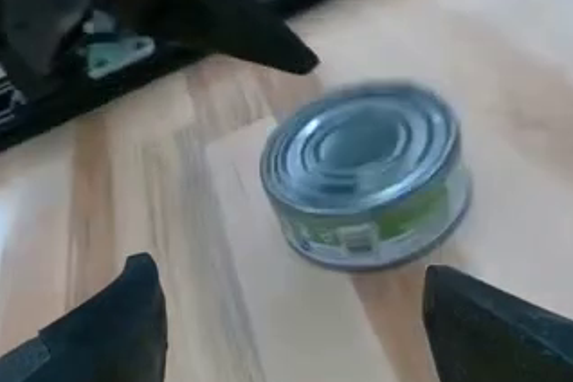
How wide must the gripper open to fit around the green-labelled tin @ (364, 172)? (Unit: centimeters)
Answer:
7.4
